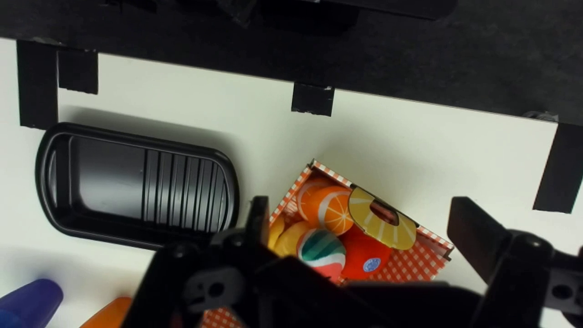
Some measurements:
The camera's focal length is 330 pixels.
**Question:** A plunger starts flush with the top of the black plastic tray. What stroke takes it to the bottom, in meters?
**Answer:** around 0.029 m

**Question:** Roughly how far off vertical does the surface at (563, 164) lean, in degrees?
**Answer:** around 89 degrees

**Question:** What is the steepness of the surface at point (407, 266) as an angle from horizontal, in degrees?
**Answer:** around 73 degrees

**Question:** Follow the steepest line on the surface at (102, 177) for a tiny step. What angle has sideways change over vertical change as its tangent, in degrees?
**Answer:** around 90 degrees

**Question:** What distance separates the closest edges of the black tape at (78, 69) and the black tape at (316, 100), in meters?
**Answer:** around 0.239 m

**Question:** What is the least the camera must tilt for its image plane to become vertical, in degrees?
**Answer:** around 73 degrees

